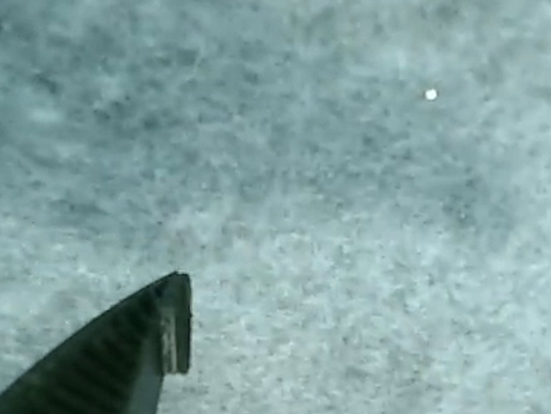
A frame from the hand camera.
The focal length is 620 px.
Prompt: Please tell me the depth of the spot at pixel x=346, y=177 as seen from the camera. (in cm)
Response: 12.5 cm

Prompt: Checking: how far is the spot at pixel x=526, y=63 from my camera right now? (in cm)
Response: 11.8 cm

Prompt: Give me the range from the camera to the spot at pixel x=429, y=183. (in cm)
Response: 12.7 cm

